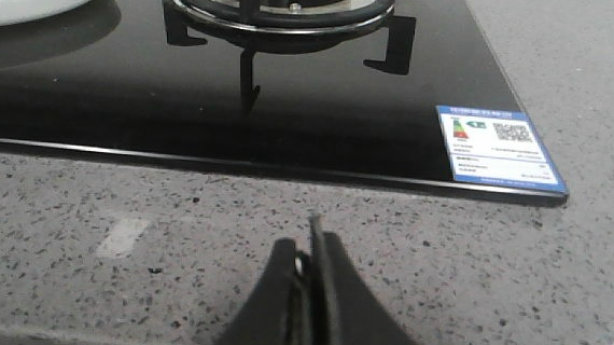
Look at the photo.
Measured sideways from the fingers, the position of the blue-and-white label at pixel (498, 148) is 3 inches right.
Along the tool axis, the blue-and-white label at pixel (498, 148) sits beyond the tool tip by 5 inches.
